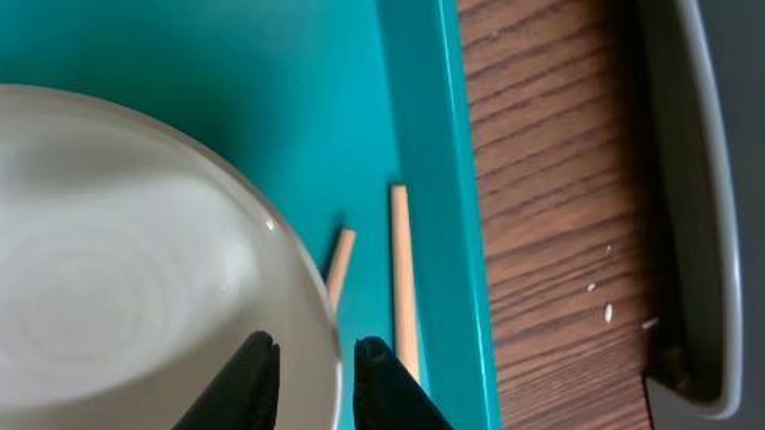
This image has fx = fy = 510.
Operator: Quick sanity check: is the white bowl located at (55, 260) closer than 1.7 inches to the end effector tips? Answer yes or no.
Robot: No
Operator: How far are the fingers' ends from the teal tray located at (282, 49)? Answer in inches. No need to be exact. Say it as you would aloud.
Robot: Three inches
